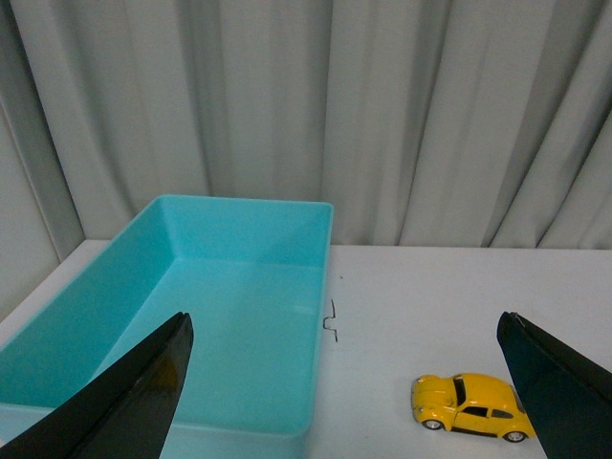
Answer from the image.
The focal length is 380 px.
[request] To slide the small dark squiggle located at (335,332) toward the yellow beetle toy located at (471,406), which way do I push it, right or left, from the camera's view?
[reply] right
[request] Scanning sideways across the image, starting from which edge, left or right, would the yellow beetle toy located at (471,406) turn up later?
[reply] left
[request] When a scanner sweeps this picture from top to bottom, does it reach the small dark squiggle located at (335,332) later than the yellow beetle toy located at (471,406)?
[reply] no
[request] After rotating the image 180 degrees, would the yellow beetle toy located at (471,406) be shown lower than the small dark squiggle located at (335,332)?
[reply] no
